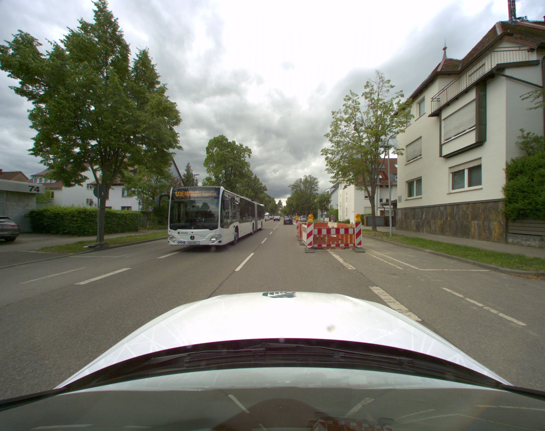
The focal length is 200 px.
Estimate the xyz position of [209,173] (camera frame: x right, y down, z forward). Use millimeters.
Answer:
(-10373, -6305, 31776)

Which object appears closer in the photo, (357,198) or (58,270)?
(58,270)

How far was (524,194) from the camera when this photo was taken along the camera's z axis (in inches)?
331

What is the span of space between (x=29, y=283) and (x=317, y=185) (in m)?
67.3

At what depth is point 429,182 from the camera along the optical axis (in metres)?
14.8

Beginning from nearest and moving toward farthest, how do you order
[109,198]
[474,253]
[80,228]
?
1. [474,253]
2. [80,228]
3. [109,198]

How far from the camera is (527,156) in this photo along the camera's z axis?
8843mm

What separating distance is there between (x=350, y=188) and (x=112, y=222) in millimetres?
33589

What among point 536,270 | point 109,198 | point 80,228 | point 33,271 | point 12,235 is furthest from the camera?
point 109,198

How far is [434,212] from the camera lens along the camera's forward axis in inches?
554

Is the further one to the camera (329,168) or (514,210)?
(329,168)

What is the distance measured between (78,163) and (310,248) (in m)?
14.5

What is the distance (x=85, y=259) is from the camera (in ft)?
25.6

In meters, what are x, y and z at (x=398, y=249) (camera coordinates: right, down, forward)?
(5.61, 1.58, 9.33)

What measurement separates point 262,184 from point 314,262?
142 feet

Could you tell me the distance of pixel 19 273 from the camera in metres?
5.88

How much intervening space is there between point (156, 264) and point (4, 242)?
11063 millimetres

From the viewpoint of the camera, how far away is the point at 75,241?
39.7 ft

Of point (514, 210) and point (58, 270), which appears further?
point (514, 210)

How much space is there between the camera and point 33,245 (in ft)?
33.8

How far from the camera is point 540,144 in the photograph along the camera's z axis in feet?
28.7

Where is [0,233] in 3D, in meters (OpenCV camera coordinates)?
(-13.35, 0.93, 9.88)

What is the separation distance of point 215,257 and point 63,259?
5.77 meters
